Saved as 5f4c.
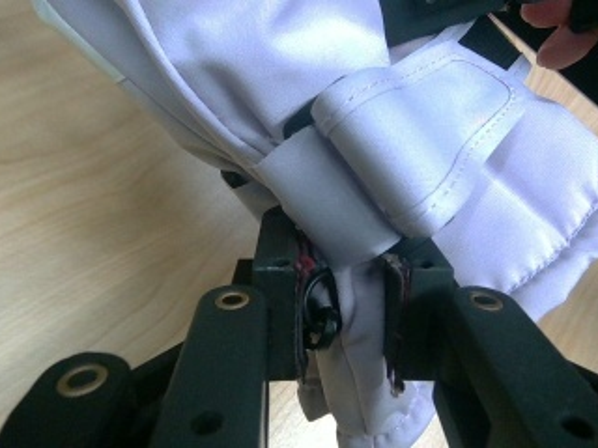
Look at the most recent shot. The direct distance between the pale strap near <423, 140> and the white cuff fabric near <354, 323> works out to 4 centimetres.
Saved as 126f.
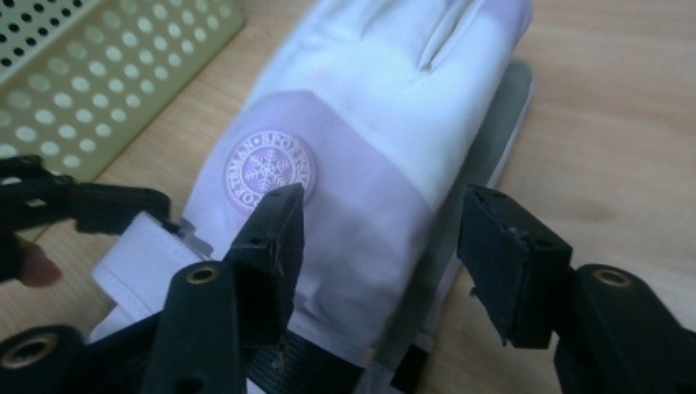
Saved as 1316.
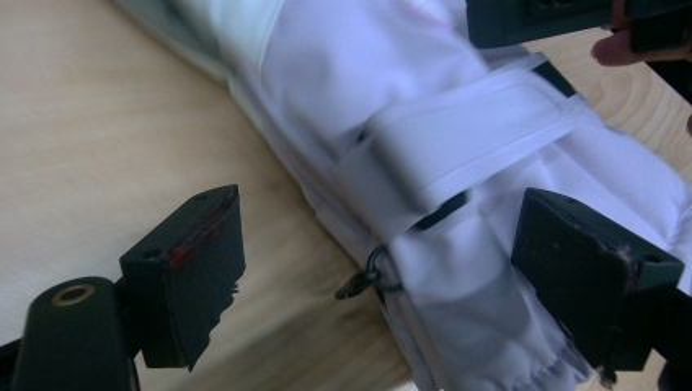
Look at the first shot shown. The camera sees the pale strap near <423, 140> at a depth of 9 centimetres.
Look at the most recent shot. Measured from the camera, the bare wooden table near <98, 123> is 14 centimetres away.
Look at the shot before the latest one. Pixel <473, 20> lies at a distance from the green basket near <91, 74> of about 25 centimetres.
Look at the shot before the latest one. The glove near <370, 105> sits 10 centimetres from the camera.
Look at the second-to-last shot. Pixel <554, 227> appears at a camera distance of 15 centimetres.
